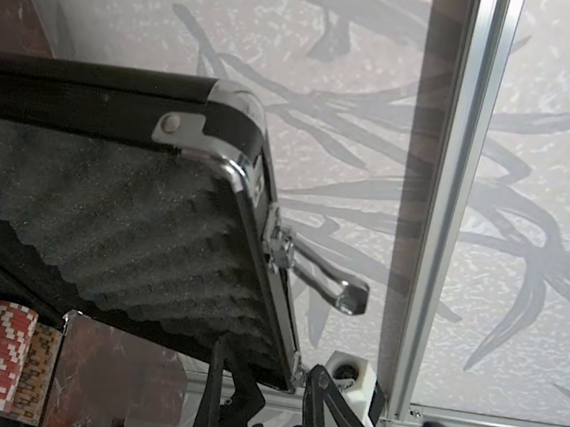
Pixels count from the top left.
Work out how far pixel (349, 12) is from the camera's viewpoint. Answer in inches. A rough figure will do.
17 in
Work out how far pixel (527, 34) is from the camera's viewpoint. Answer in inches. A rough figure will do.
18 in
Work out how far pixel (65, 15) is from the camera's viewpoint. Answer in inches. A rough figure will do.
17 in
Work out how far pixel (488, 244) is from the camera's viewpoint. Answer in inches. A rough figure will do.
26 in
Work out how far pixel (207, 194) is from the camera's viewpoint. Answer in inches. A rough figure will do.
7 in
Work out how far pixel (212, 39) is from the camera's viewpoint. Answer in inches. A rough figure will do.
18 in
